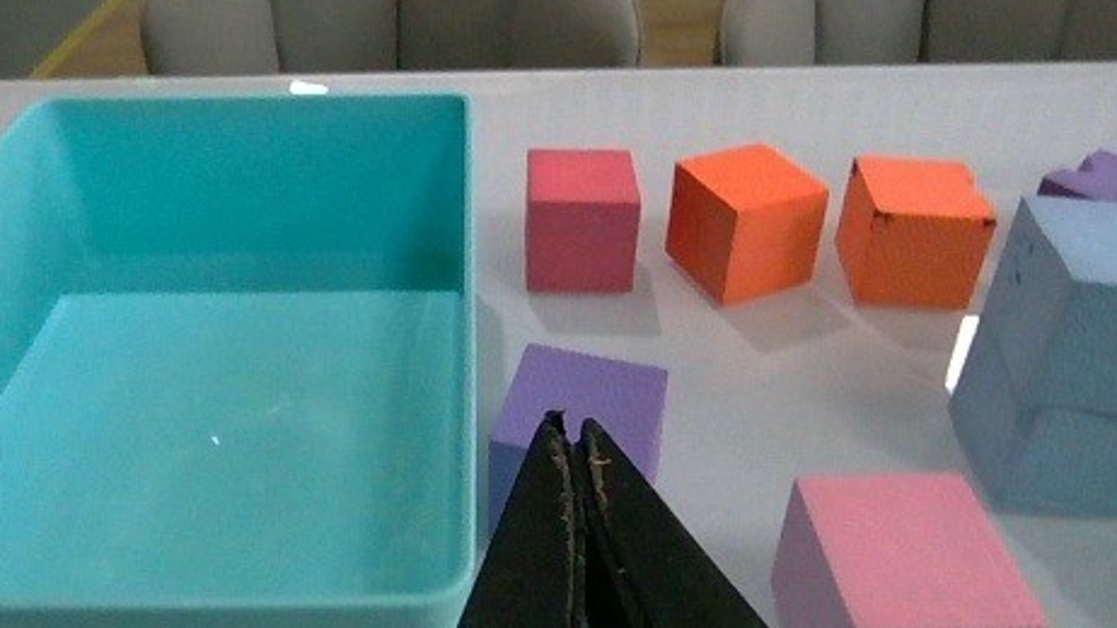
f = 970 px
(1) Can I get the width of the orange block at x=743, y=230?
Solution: about 7.8 centimetres
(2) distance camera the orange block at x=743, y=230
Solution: about 49.3 centimetres
